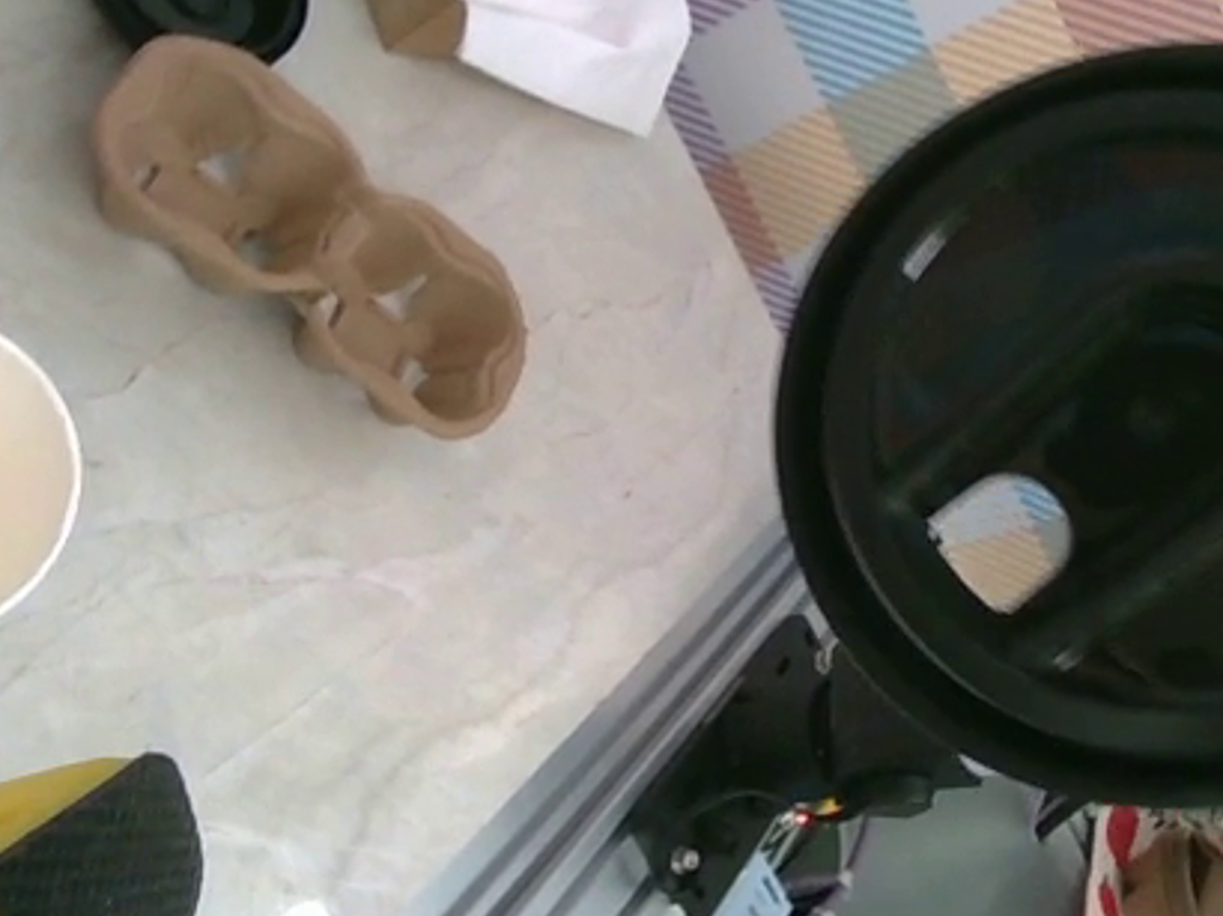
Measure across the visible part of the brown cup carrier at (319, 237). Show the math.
True span ≈ 20.3 cm
Opposite edges: (112, 91), (519, 378)
Span in the image = √((519 − 112)² + (378 − 91)²) = 498 px
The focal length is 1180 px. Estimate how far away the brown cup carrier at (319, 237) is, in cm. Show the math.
Distance from the camera = focal length × true span ÷ span in the image = 1180 × 20.3 ÷ 498 = 48.1 cm
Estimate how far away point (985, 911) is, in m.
0.798
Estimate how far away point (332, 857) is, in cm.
45.0
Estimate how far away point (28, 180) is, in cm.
44.1
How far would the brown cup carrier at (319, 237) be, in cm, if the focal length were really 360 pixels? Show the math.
Distance from the camera = focal length × true span ÷ span in the image = 360 × 20.3 ÷ 498 = 14.7 cm
